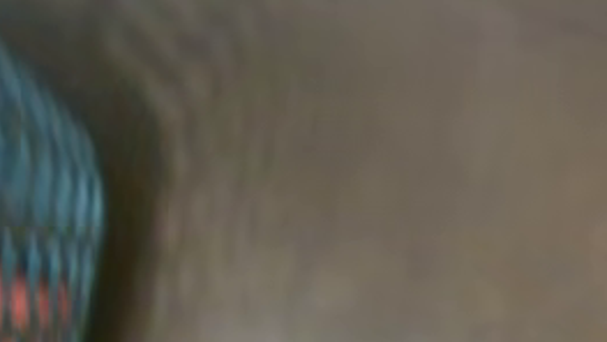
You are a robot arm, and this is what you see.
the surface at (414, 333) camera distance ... 37.3 cm
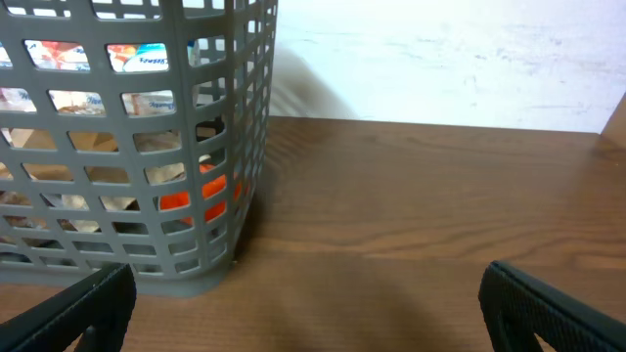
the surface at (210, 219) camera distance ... 24.1 cm
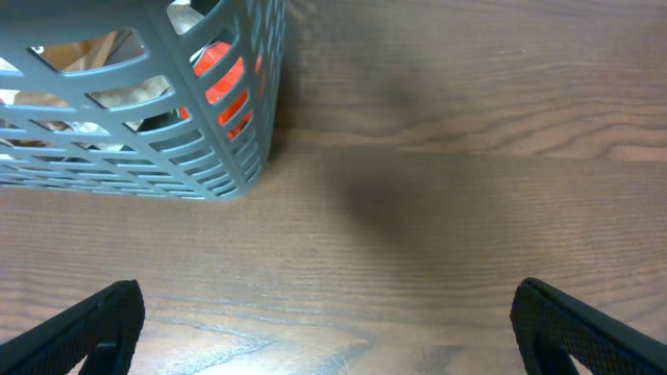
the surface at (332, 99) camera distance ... 36.3 cm
